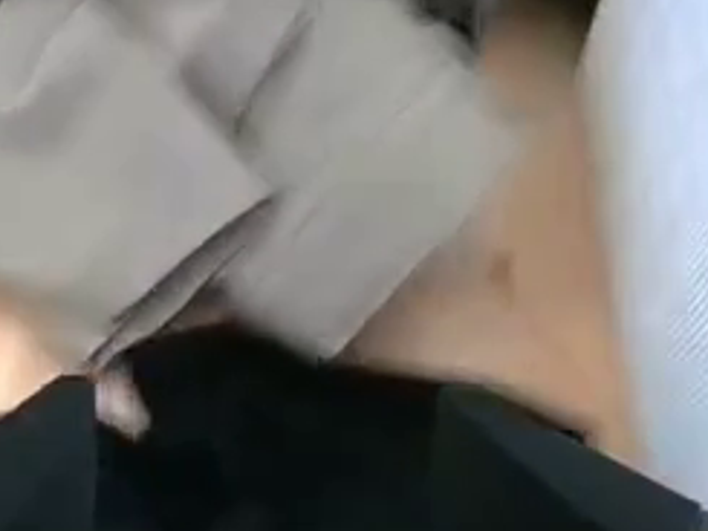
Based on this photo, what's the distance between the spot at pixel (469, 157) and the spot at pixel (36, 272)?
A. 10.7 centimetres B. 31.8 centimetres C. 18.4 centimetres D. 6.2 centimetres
C. 18.4 centimetres
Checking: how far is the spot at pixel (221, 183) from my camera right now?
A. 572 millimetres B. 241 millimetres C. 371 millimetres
C. 371 millimetres
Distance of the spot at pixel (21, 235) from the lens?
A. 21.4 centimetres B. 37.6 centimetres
B. 37.6 centimetres
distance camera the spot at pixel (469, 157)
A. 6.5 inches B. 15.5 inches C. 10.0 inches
B. 15.5 inches
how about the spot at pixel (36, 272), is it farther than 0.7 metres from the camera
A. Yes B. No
B. No
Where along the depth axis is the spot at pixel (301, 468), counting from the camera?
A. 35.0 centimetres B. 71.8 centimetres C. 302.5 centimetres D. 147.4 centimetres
A. 35.0 centimetres
